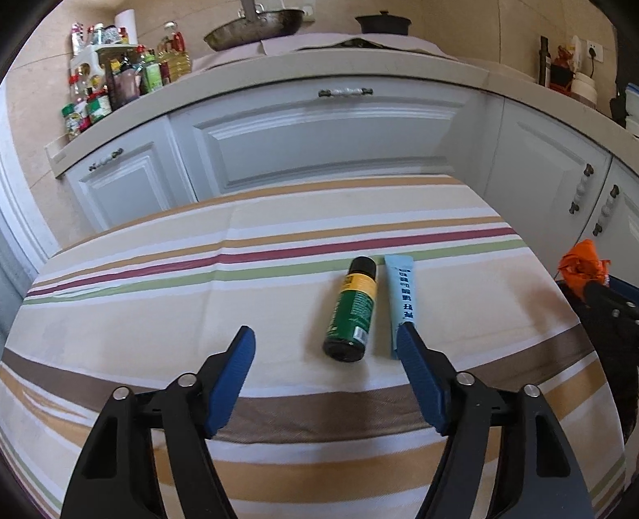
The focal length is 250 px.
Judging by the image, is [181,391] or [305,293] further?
[305,293]

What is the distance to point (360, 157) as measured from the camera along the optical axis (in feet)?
1.900

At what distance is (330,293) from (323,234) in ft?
0.221

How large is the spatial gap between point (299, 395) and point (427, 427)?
0.237ft

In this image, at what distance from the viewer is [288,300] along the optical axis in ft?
0.562

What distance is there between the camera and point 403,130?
53.8cm

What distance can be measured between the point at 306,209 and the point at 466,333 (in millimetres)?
188

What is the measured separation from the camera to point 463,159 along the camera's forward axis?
0.610 m

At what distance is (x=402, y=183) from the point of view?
28.3 cm

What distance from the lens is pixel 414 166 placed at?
615 mm

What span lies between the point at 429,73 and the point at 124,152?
74.2 centimetres

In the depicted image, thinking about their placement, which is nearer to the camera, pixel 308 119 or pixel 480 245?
pixel 480 245

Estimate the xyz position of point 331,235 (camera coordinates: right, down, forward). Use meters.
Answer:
(0.011, -0.021, 0.220)

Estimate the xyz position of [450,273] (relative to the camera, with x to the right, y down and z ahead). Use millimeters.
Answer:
(101, 11, 174)

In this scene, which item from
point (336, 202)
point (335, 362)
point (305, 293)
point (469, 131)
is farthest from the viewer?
point (469, 131)

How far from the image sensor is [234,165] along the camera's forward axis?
541 millimetres

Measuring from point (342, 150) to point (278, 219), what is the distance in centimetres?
39.8

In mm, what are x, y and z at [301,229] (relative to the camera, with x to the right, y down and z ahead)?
(-16, -28, 229)

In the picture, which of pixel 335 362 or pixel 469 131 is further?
pixel 469 131

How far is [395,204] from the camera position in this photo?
24.8 cm

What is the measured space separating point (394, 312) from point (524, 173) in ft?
2.000

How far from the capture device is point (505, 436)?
51 millimetres

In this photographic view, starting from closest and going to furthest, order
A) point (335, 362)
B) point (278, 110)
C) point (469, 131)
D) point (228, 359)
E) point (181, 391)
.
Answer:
point (181, 391) < point (228, 359) < point (335, 362) < point (278, 110) < point (469, 131)
